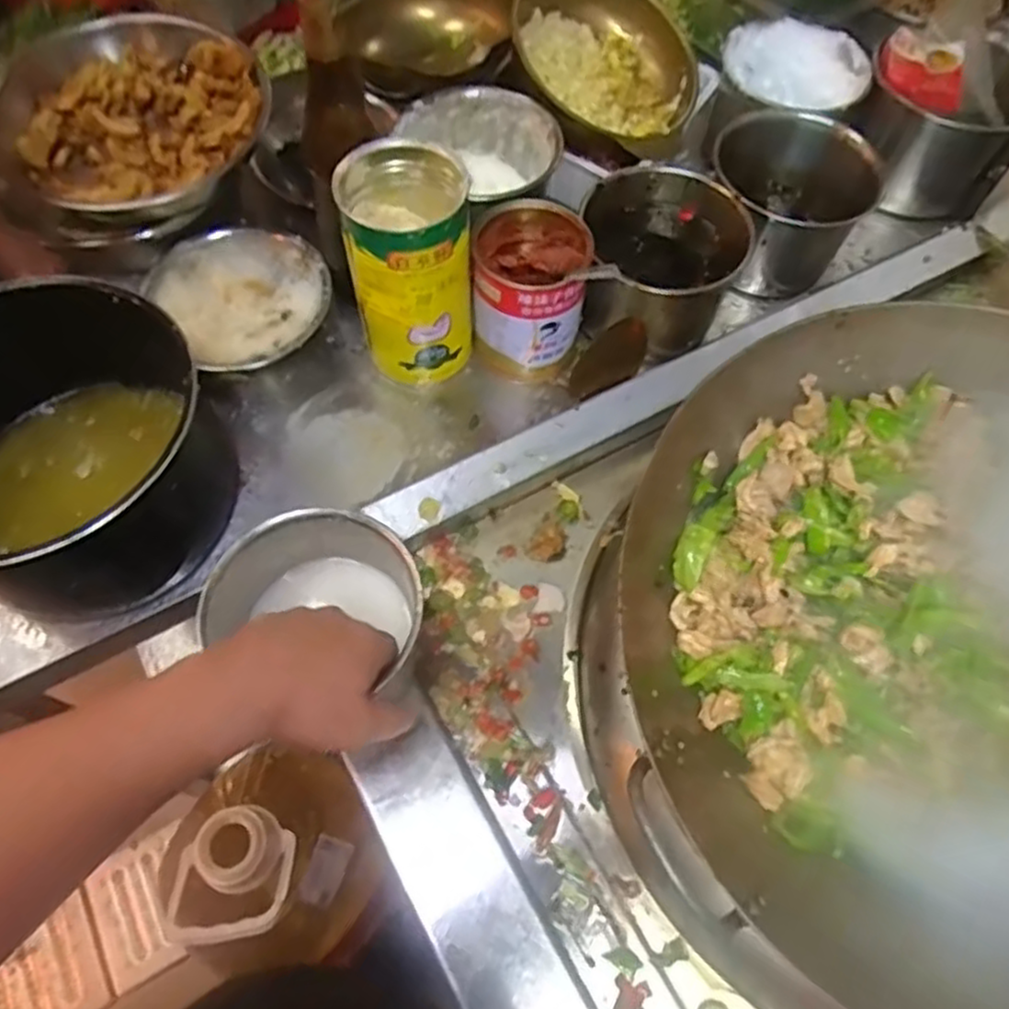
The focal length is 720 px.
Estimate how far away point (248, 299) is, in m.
0.654
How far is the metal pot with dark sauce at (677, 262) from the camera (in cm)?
67.3
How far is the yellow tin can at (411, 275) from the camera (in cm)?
62.4
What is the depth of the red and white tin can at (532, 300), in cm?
65.4
